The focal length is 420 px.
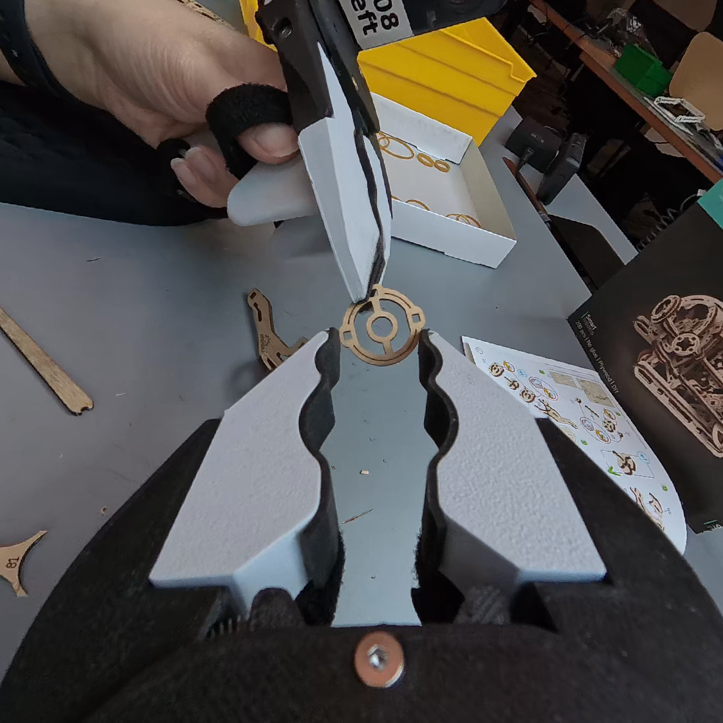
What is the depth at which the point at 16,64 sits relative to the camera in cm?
23.1

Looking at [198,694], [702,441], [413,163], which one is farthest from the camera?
[413,163]

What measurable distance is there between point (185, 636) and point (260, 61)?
22.2 centimetres

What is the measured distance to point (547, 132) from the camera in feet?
2.07

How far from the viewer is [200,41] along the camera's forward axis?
19.5 centimetres

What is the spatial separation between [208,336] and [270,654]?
0.20 metres

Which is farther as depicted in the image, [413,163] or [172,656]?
[413,163]

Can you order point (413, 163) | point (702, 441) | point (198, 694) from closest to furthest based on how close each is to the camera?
point (198, 694)
point (702, 441)
point (413, 163)

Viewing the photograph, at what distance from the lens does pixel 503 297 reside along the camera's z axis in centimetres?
36.6

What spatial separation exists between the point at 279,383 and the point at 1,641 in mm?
130

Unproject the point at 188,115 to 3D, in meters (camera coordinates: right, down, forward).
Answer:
(-0.080, -0.118, 0.207)

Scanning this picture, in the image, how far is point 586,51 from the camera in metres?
1.79

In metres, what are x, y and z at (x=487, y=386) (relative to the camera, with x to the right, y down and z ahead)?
(0.033, 0.006, 0.103)

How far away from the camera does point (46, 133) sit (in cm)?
25.1

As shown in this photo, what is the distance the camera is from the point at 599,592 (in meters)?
0.06

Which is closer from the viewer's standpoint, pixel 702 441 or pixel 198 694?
pixel 198 694

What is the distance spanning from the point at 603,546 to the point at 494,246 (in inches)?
13.27

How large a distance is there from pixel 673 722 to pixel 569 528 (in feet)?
0.09

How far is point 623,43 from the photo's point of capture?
6.986 feet

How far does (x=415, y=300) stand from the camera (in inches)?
12.51

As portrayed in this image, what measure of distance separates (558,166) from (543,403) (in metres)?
0.36

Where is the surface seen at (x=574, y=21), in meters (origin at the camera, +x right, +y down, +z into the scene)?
(1.022, -1.607, 1.932)
